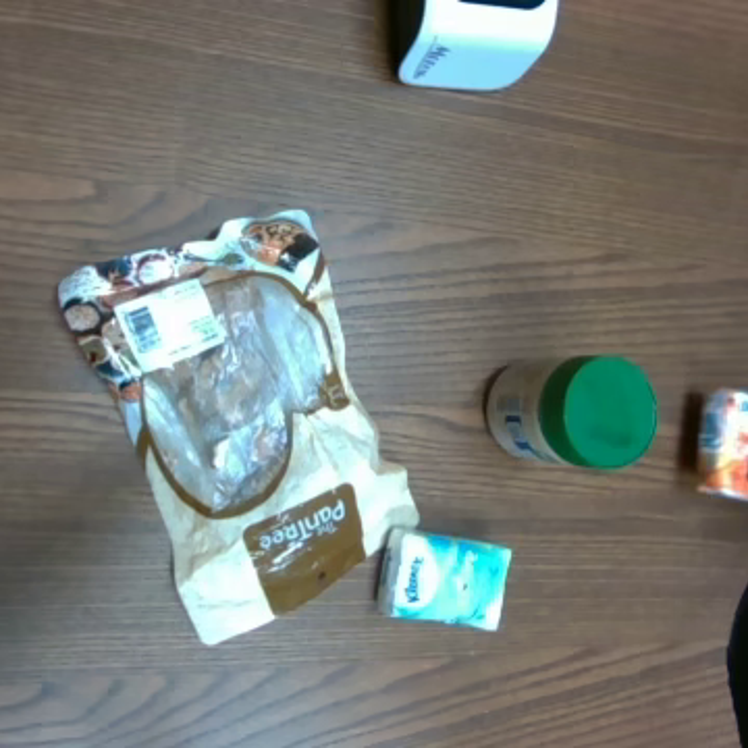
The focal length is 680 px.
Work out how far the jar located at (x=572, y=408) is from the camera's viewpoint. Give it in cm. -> 37.4 cm, roughly.
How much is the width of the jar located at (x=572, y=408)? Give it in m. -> Probably around 0.060 m.
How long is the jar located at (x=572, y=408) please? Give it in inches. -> 3.9 in, roughly.
